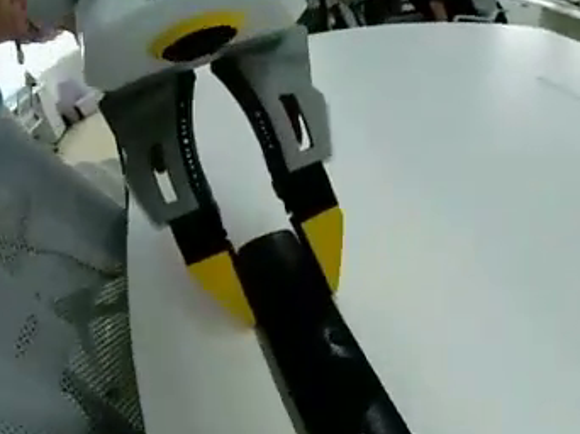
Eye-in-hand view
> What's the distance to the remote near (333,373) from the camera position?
5.5 inches.
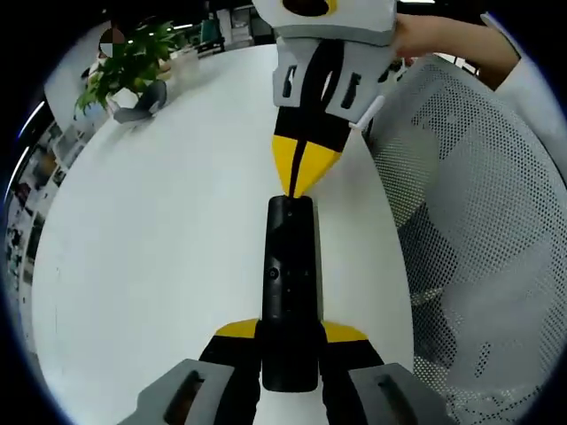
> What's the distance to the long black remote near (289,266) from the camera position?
4.9 inches.
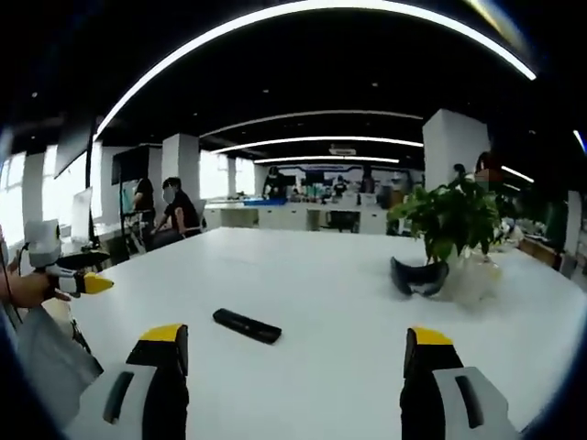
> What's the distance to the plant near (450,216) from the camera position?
14.3 inches.
